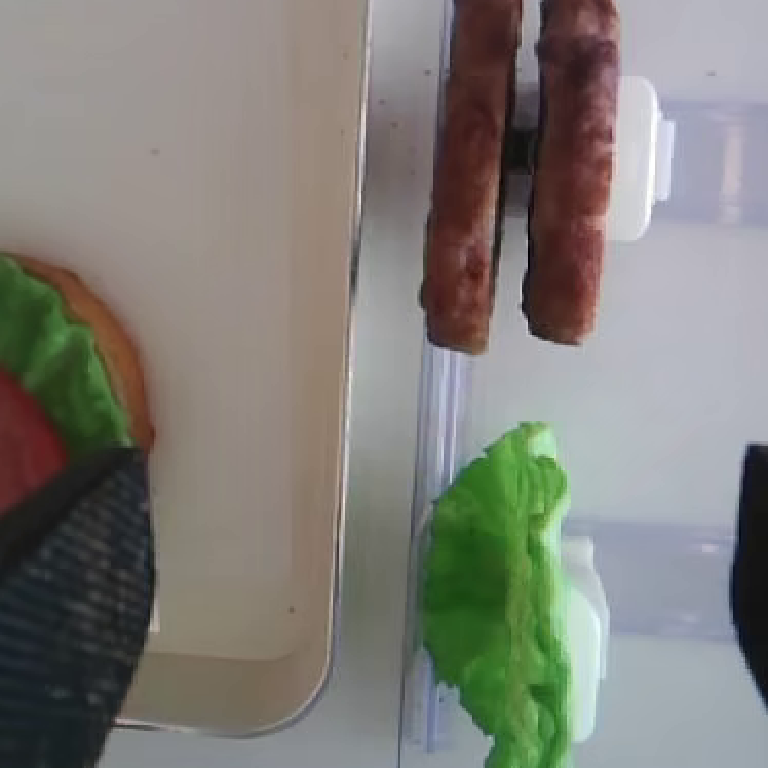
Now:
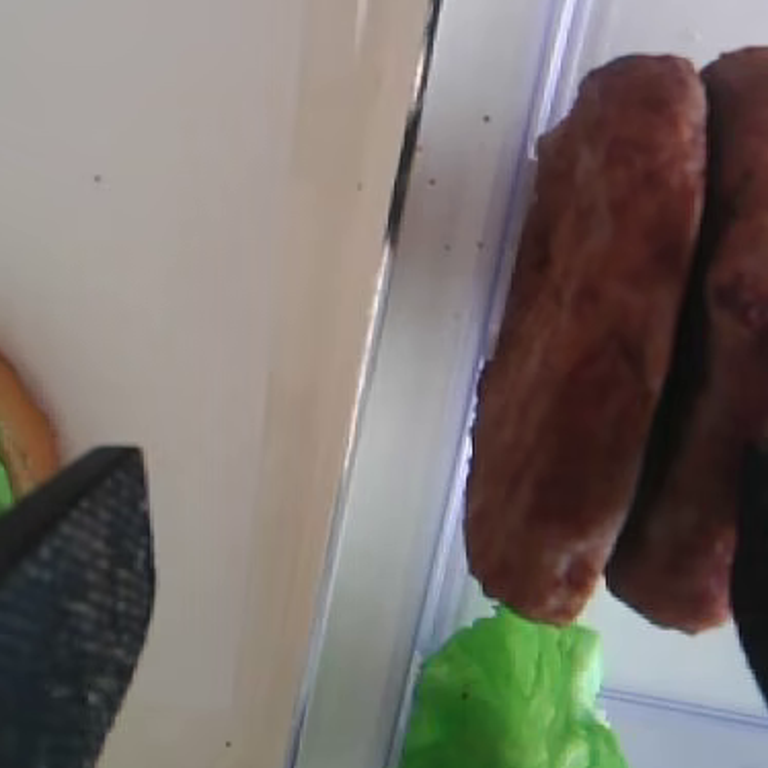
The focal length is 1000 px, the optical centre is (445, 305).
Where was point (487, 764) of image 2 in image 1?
[497, 587]
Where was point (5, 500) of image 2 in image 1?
[104, 391]
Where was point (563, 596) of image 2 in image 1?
[468, 287]
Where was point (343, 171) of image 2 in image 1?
[328, 121]
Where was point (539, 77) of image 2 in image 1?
hidden
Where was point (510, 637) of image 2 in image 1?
[499, 469]
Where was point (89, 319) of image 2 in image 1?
[156, 259]
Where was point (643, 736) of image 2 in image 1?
[627, 566]
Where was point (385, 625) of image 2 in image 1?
[403, 490]
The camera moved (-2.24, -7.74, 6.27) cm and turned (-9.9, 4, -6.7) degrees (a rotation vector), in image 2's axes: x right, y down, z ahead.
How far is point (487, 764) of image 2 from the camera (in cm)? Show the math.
Same point in image 1: (497, 587)
Lens distortion: small
Corrected for the turn = (497, 587) rotated by (9.9, -4, 6.7) degrees = (404, 408)
Parallax in y = 408 - 764 = -356 px
Pixels from centre = 408 - 305 = 103 px
Depth = (focal length · move down - pixels from centre · move ahead) / parallax = (1000 · (-7.74) - 103 · 6.27) / (-356) = (-7740 - 645.81) / (-356) = -8385.81 / (-356) = 23.6 cm
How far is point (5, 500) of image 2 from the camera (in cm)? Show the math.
Same point in image 1: (104, 391)
Lens distortion: small
Corrected for the turn = (104, 391) rotated by (9.9, -4, 6.7) degrees = (25, 172)
Parallax in y = 172 - 500 = -328 px
Pixels from centre = 172 - 305 = -133 px
Depth = (focal length · move down - pixels from centre · move ahead) / parallax = (1000 · (-7.74) - (-133) · 6.27) / (-328) = (-7740 - (-833.91)) / (-328) = -6906.09 / (-328) = 21.1 cm
